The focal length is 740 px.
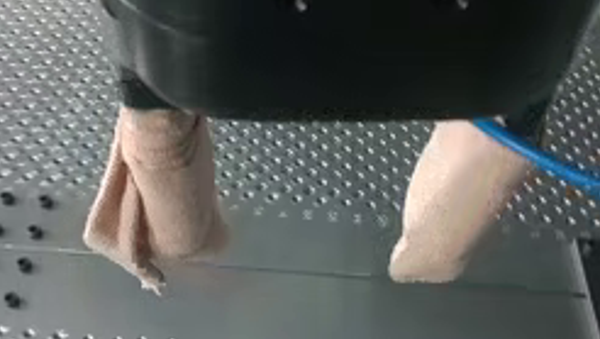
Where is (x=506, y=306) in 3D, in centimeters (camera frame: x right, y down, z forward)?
(15.0, 10.0, 54.5)

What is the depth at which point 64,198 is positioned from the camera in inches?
22.82

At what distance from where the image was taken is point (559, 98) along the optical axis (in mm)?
704

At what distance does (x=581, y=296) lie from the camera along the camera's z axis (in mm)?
556

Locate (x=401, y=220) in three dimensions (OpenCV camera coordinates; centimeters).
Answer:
(8.0, 4.1, 59.0)

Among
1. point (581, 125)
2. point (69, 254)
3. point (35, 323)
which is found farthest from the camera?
point (581, 125)

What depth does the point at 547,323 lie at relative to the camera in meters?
0.54

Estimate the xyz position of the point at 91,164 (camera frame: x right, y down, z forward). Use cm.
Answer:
(-17.2, -0.4, 60.6)

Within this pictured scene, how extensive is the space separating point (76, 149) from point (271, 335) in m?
0.24

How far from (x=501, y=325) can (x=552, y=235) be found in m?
0.10

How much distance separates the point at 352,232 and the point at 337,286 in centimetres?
5.2

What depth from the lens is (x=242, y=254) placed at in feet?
1.83

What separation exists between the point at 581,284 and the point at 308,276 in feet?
0.67

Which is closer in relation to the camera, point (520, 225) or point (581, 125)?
point (520, 225)

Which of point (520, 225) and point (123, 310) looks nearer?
point (123, 310)

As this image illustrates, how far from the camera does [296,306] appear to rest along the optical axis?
53.1 centimetres

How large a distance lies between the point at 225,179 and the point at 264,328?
0.14 m

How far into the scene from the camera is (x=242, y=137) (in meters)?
0.64

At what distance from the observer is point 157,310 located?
20.43 inches

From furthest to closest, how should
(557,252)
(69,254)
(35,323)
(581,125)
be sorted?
(581,125) → (557,252) → (69,254) → (35,323)

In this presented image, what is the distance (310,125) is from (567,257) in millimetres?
235

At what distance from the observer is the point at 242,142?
25.02 inches

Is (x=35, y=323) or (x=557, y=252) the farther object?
(x=557, y=252)
